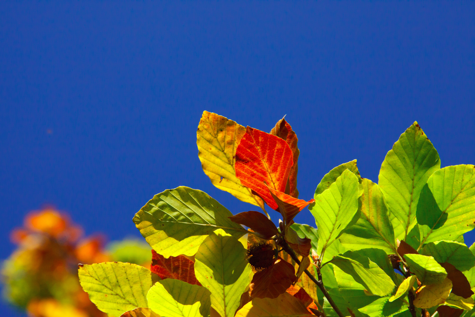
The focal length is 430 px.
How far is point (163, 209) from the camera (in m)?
0.282
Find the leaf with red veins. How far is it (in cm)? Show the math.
Position in the image: (263, 163)
Endpoints: (255, 129), (275, 209)
Apparent span = sqrt((275 - 255)^2 + (209 - 129)^2) = 82 px
True span: about 5.3 cm
Distance = focal length * true span / apparent span = 430 * 5.3 / 82 = 27.8 cm
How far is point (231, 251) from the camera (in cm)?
27.7
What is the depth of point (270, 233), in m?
0.284
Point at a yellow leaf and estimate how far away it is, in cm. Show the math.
Position in the image: (222, 155)
Endpoints: (205, 111), (242, 200)
Apparent span = sqrt((242 - 205)^2 + (200 - 111)^2) = 96 px
True span: about 6.7 cm
Distance = focal length * true span / apparent span = 430 * 6.7 / 96 = 30.0 cm
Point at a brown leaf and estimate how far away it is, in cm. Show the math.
Position in the image: (292, 142)
Endpoints: (282, 118), (298, 197)
Apparent span = sqrt((298 - 282)^2 + (197 - 118)^2) = 81 px
True span: about 5.8 cm
Distance = focal length * true span / apparent span = 430 * 5.8 / 81 = 30.8 cm
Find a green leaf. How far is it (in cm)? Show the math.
Position in the image: (407, 174)
Endpoints: (394, 226), (416, 122)
Apparent span = sqrt((416 - 394)^2 + (226 - 122)^2) = 106 px
True span: about 7.7 cm
Distance = focal length * true span / apparent span = 430 * 7.7 / 106 = 31.2 cm
